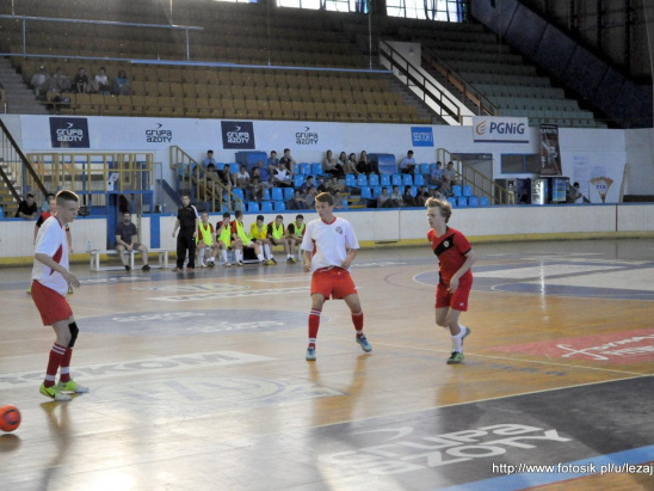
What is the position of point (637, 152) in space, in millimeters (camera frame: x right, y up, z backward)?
(14646, 4385, -47420)

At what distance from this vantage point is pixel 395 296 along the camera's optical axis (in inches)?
752

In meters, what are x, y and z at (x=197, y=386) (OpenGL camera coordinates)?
(-1.31, -1.42, -10.15)

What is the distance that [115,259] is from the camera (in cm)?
3160

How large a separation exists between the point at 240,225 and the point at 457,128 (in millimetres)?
16761

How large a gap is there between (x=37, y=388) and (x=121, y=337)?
3.71 meters

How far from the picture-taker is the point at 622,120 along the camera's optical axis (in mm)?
48639

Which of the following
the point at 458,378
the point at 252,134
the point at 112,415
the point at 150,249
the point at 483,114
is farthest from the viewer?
the point at 483,114

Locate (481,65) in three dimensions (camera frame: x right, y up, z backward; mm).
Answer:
(7506, 8753, -48897)

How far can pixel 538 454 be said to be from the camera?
7.11 m

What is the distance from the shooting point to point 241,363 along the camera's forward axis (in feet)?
37.8

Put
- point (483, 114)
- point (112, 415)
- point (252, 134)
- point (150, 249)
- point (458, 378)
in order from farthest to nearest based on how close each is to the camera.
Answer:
point (483, 114) → point (252, 134) → point (150, 249) → point (458, 378) → point (112, 415)

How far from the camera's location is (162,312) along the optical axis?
1693 cm

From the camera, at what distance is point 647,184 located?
156 feet

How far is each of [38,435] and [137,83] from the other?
30129 millimetres

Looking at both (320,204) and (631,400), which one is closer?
(631,400)

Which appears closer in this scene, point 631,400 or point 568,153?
point 631,400

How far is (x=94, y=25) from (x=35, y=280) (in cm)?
3027

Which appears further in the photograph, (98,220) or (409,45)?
(409,45)

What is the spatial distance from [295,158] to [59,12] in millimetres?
10203

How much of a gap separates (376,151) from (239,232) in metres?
12.9

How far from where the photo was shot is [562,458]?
276 inches

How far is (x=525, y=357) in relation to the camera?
38.2 ft
